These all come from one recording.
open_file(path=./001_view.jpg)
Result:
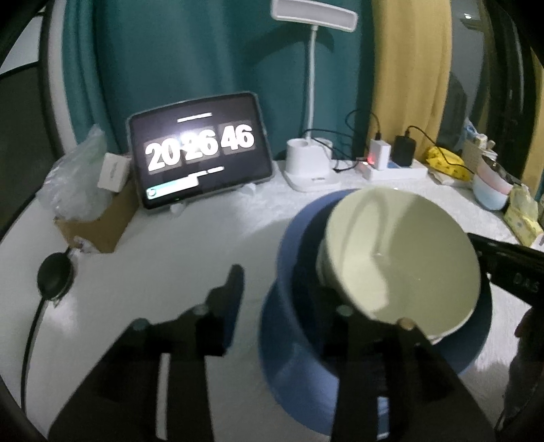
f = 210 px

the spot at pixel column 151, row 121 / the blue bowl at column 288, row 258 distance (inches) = 13
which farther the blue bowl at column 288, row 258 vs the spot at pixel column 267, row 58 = spot at pixel column 267, row 58
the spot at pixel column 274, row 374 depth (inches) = 5
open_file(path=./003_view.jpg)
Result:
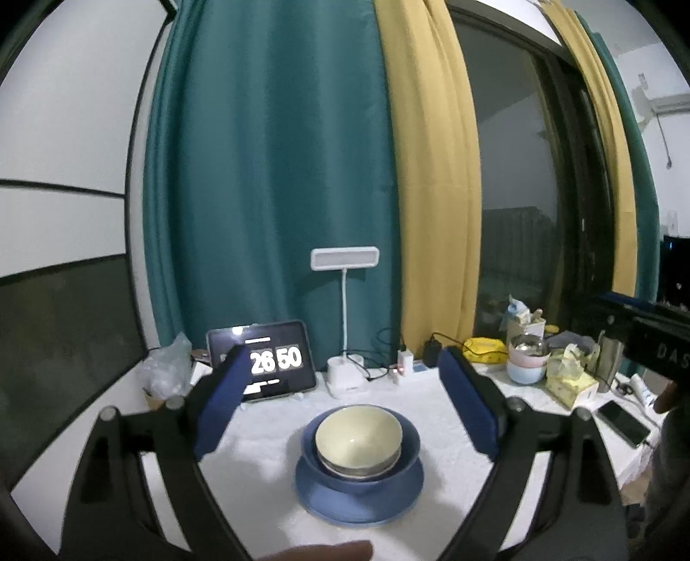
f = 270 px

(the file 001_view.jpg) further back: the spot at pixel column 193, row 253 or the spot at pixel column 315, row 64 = spot at pixel column 315, row 64
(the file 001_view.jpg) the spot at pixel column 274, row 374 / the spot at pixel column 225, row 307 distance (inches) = 3
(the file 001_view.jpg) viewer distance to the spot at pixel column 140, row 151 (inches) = 12
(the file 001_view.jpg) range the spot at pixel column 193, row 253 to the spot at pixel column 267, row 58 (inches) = 14
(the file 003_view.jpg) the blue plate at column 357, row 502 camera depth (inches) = 11
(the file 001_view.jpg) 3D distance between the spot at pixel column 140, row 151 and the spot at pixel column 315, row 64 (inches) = 14
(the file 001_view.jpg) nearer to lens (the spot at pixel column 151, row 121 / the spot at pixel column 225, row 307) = spot at pixel column 225, row 307
